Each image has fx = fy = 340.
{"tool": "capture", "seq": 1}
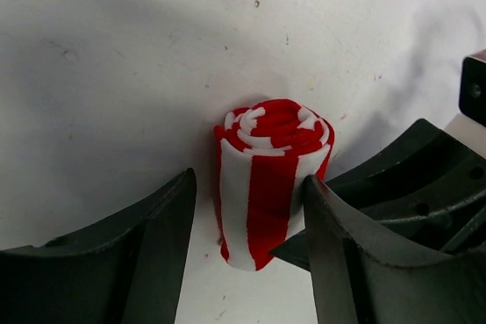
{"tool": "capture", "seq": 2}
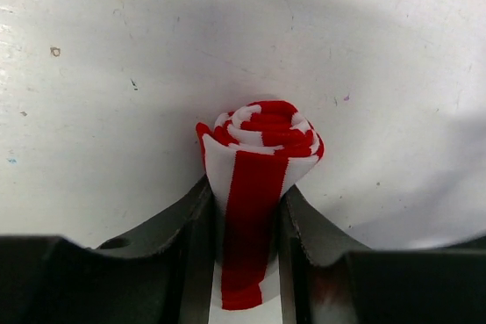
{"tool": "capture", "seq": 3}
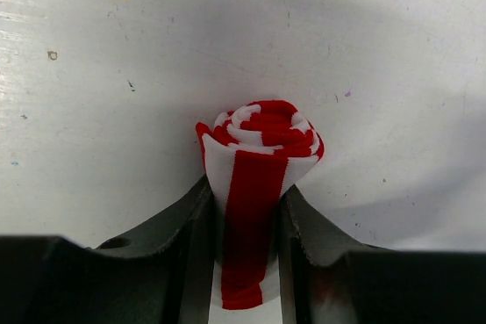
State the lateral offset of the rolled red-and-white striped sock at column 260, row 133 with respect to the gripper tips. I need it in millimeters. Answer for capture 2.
5 millimeters right
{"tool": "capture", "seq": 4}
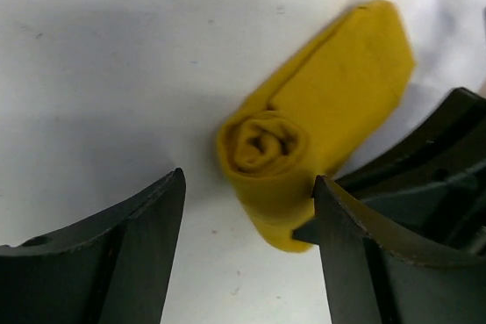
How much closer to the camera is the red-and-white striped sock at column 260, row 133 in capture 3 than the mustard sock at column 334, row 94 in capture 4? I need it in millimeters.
69 millimeters
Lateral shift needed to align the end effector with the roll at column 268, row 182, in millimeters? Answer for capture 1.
8 millimeters right
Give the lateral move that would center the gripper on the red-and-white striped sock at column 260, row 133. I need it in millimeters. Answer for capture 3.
5 millimeters right
